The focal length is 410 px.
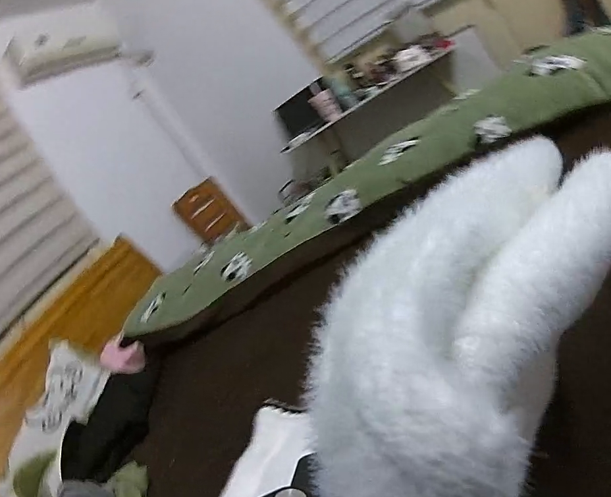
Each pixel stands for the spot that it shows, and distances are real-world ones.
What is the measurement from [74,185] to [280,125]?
1.25 m

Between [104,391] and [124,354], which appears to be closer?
[104,391]

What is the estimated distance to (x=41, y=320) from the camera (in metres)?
1.34

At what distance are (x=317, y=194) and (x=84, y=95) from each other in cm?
188.1

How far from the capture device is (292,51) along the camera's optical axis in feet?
7.19

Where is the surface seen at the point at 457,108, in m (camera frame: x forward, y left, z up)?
(0.851, -0.331, 0.334)

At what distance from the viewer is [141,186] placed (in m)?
2.17

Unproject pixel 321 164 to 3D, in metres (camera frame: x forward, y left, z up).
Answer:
(2.271, -0.081, 0.476)

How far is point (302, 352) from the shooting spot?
0.66 m

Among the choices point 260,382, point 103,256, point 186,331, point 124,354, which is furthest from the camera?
point 103,256

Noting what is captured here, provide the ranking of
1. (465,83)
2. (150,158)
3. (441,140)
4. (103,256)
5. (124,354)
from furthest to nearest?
(150,158) → (465,83) → (103,256) → (124,354) → (441,140)

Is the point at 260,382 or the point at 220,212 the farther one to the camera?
the point at 220,212

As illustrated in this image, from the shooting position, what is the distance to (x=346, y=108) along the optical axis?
2020 mm

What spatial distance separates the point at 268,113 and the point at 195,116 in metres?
0.53

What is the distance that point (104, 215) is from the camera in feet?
6.19

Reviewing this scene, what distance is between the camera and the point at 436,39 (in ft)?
5.65

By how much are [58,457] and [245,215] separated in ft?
6.43

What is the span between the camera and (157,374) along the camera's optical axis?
117.1 cm

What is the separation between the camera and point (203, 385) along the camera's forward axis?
2.792 feet

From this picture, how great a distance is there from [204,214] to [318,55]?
1129 millimetres

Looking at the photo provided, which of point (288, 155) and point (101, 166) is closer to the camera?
point (101, 166)

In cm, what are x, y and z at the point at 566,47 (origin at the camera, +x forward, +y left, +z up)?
(69.4, -54.5, 48.7)

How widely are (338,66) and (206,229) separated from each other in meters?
1.19
